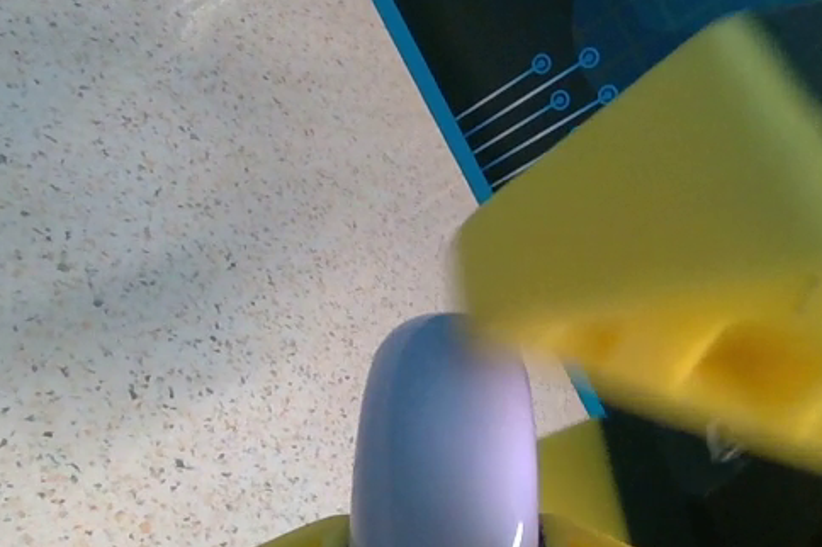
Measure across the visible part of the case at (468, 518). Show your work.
True size ≈ 1.9 cm
Edge pixels: (350, 518), (539, 518)
Size in the image = 539 - 350 = 189 px
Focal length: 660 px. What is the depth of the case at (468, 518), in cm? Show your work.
Distance = focal length * true size / size in the image = 660 * 1.9 / 189 = 6.6 cm
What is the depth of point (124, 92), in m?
0.300
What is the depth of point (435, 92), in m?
0.628
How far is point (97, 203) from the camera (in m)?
0.265
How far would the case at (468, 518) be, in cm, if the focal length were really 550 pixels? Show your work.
Distance = focal length * true size / size in the image = 550 * 1.9 / 189 = 5.5 cm
